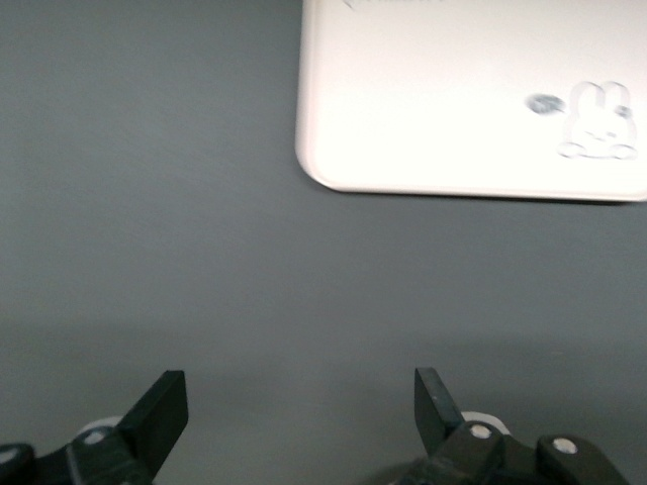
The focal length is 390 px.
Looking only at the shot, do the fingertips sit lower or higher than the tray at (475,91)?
lower
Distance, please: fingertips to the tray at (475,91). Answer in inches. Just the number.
11.2
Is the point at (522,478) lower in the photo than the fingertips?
yes
